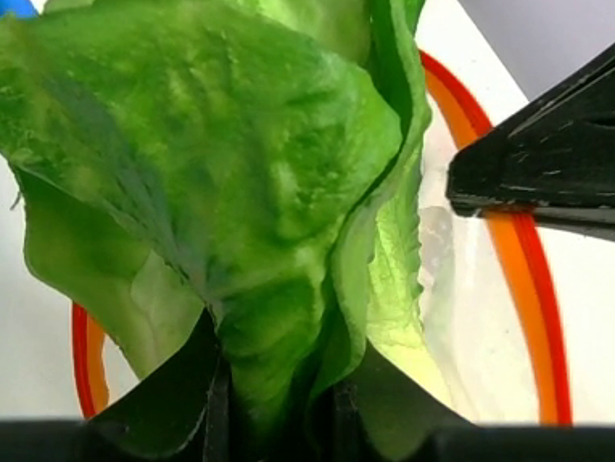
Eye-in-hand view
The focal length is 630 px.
Input: is the camera less than 20 centimeters away from pixel (x=221, y=372)
Output: yes
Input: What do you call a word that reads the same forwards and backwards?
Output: A word that reads the same both ways is called a palindrome.
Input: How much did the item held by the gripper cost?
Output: Can't tell from the photo.
Input: Of pixel (x=562, y=147) and the lettuce at (x=216, y=150), which one is farther from the camera?
Output: Pixel (x=562, y=147) is further away.
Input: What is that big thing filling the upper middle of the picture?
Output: It is a bunch of leafy lettuce.
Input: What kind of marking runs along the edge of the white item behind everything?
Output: Curved red and orange stripes.
